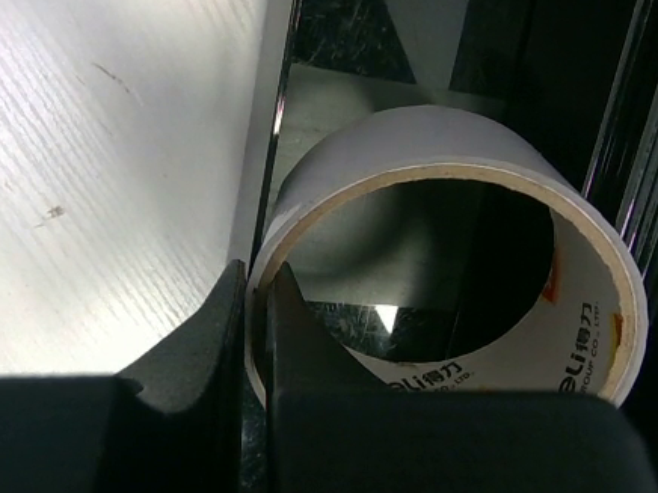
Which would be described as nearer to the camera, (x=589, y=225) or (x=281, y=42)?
(x=589, y=225)

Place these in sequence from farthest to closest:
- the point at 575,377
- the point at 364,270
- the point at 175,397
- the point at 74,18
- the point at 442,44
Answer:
the point at 364,270
the point at 442,44
the point at 74,18
the point at 575,377
the point at 175,397

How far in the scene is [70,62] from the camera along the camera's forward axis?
6.87 inches

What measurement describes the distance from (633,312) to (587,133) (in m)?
0.09

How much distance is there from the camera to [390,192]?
0.681 ft

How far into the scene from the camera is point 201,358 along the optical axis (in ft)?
0.29

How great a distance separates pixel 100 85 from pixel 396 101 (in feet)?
0.32

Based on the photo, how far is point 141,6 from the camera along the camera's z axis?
0.17m

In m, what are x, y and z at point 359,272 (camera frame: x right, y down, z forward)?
(0.011, 0.009, 0.216)

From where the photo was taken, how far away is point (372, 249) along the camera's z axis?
0.702ft

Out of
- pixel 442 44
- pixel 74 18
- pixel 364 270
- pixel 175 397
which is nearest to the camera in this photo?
pixel 175 397

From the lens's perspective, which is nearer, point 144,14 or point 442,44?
point 144,14

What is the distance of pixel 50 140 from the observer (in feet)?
0.59

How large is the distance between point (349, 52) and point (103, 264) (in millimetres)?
109

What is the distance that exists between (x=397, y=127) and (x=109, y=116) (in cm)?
9.5

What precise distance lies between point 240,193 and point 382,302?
6.6 cm

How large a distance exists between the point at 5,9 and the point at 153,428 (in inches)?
6.76

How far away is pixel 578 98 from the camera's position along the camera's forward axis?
20.2 cm

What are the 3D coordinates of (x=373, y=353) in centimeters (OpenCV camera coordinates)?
(1.6, 4.0, 22.3)

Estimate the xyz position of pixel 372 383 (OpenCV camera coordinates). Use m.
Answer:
(0.006, 0.018, 0.081)

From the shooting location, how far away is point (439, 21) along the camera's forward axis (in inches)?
7.61

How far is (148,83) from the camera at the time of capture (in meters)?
0.18

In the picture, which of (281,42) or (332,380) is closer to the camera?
(332,380)
